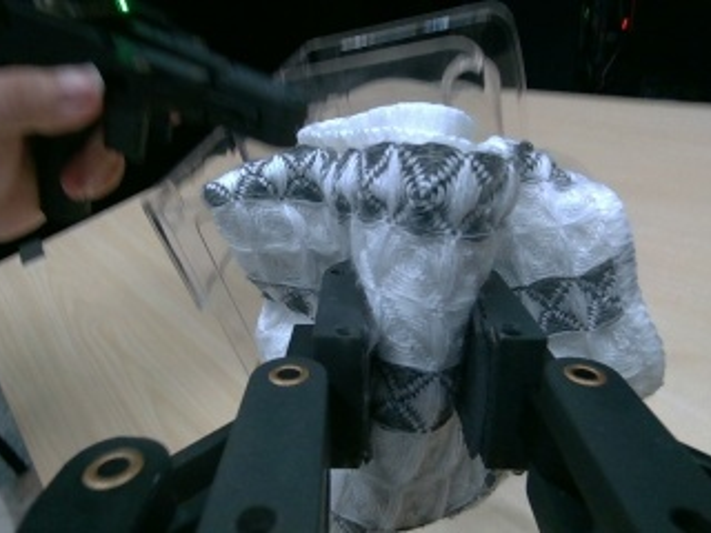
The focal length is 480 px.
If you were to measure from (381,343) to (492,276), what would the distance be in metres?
0.026

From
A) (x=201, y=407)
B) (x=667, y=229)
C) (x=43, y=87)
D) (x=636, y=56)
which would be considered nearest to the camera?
(x=43, y=87)

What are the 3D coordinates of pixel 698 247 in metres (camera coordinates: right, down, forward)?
(0.220, -0.012, 0.303)

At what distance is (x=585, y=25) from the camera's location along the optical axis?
66.81 inches

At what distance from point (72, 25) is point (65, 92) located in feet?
0.084

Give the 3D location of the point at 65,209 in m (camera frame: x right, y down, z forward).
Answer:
(-0.148, -0.029, 0.248)

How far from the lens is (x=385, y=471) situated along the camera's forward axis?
0.085 m

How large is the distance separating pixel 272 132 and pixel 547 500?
181 mm

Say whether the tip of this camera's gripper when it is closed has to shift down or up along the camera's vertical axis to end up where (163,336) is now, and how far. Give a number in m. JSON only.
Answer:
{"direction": "down", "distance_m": 0.042}

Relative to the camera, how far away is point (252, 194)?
8.3 centimetres

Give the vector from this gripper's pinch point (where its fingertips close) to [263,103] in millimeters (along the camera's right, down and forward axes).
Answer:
(-50, -76, 93)

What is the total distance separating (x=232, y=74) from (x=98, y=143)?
7.3 centimetres

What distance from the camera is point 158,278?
15.80 inches

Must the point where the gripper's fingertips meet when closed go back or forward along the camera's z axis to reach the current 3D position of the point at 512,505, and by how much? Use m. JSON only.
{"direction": "forward", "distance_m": 0.086}

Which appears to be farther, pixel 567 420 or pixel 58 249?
pixel 58 249

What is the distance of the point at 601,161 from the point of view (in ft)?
1.371

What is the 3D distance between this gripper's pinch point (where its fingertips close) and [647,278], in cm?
24.3

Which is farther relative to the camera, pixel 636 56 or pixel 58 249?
pixel 636 56

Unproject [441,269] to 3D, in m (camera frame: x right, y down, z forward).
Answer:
(0.013, 0.001, 0.074)

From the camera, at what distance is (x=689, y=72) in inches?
66.93

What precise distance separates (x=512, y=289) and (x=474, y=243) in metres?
0.017

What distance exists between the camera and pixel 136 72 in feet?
0.618

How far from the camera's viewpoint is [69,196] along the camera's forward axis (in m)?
0.240

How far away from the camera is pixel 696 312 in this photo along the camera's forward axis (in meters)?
0.260

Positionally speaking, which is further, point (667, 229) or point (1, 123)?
point (667, 229)

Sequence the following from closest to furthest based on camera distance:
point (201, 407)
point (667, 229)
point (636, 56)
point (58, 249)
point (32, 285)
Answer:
point (201, 407), point (667, 229), point (32, 285), point (58, 249), point (636, 56)

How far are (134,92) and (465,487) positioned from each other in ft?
0.617
